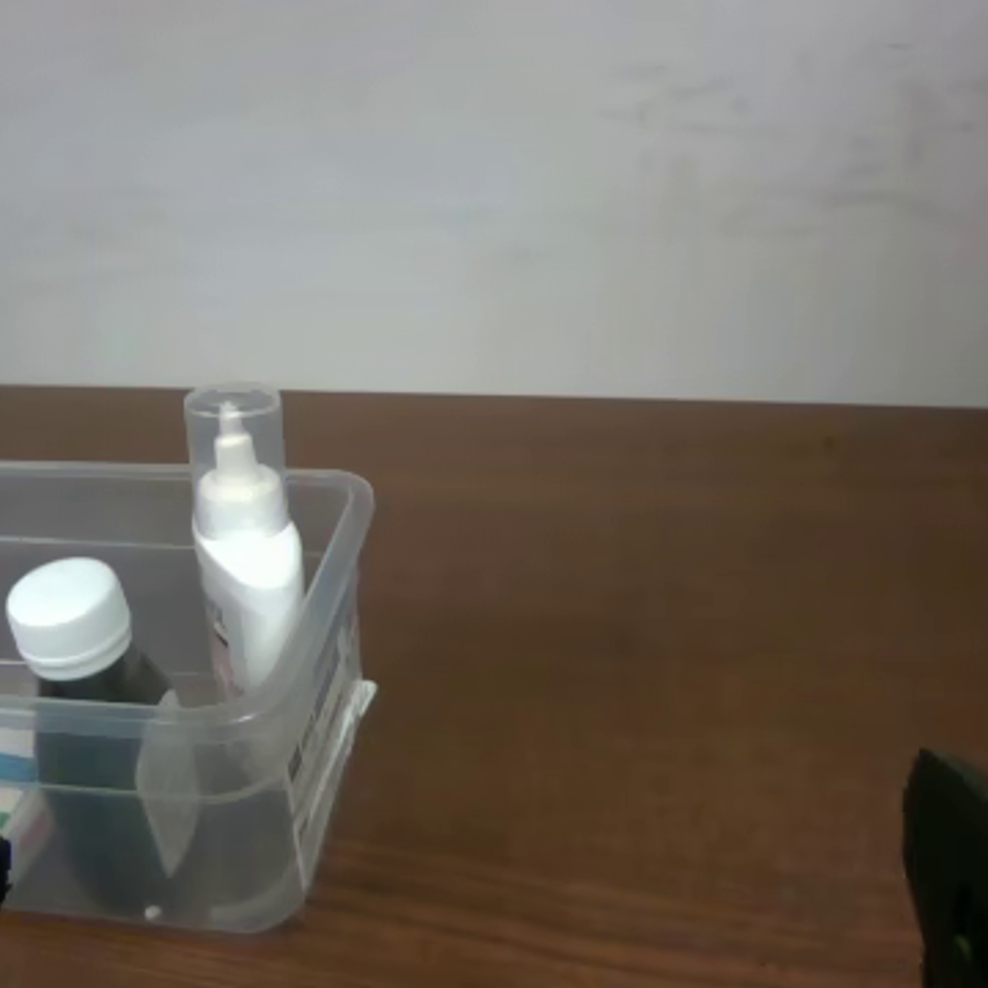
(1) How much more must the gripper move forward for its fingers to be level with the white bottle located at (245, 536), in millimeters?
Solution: 174 mm
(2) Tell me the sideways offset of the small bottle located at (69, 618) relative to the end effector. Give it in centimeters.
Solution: Left 8.9 cm
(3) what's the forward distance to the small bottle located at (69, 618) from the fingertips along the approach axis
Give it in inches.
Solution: 5.0 in
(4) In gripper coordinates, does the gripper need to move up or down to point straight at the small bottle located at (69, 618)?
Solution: Down
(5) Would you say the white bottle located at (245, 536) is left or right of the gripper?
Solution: Left
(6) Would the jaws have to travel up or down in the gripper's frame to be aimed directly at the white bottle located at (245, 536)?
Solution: Down
